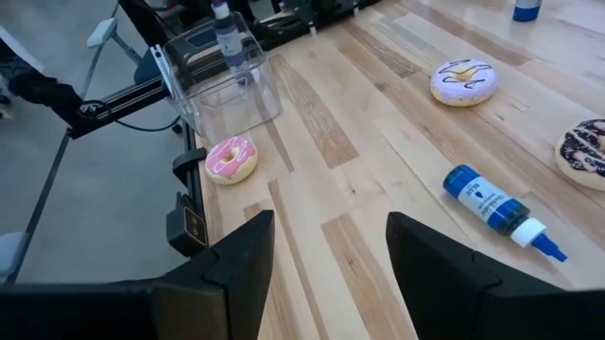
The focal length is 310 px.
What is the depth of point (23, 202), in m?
2.267
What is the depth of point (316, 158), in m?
0.443
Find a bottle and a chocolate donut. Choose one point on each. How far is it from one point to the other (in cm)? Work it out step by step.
Bottle: pixel (501, 211), depth: about 28.6 cm
Chocolate donut: pixel (580, 147), depth: about 30.6 cm
Offset in the image plane: about 11.2 cm
Depth offset = 30.6 - 28.6 = 2.0 cm
Straight-line distance = sqrt(offset in the image plane^2 + depth offset^2) = sqrt(11.2^2 + 2.0^2) = 11.4 cm
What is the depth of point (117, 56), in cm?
346.6
